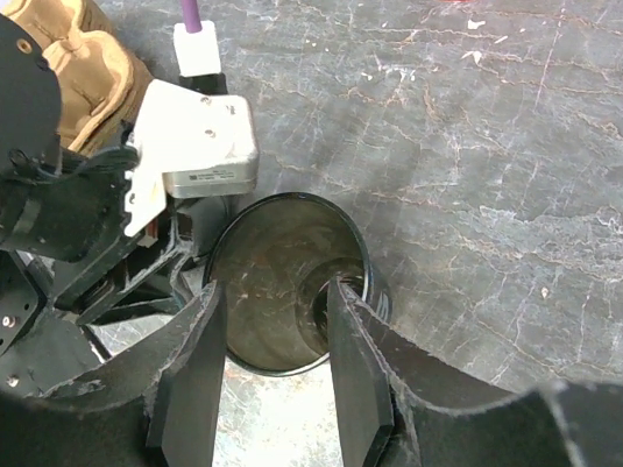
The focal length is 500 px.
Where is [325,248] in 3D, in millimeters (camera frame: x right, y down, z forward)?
(7, 9, 285)

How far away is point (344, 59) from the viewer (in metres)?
0.377

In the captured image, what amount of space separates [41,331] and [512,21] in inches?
17.16

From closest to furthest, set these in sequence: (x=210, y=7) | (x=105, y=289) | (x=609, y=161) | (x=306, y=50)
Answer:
(x=105, y=289) < (x=609, y=161) < (x=306, y=50) < (x=210, y=7)

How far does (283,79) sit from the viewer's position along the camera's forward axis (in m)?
0.395

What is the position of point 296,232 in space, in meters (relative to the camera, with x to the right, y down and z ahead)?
(-0.009, -0.001, 0.272)

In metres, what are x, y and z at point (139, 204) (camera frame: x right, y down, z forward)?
(-0.079, -0.013, 0.226)

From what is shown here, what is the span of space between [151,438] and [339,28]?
376 mm

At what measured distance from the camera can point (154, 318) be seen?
38.1 cm

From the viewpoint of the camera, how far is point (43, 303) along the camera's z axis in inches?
16.84

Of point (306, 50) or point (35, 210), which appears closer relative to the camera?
point (35, 210)

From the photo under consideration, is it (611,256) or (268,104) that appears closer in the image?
(611,256)

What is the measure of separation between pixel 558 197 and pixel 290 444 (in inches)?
8.46

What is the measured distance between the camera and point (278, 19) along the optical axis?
416 mm

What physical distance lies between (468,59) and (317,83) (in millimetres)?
108

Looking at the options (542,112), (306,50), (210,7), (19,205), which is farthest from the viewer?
(210,7)

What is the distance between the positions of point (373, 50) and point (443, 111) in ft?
0.249

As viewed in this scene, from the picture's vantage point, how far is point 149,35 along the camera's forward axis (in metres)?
0.479

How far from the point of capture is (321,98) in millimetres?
375

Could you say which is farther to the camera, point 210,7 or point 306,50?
point 210,7

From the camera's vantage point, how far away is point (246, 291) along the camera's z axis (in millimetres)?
278

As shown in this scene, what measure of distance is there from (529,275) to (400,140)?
119mm

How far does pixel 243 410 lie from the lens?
329 millimetres
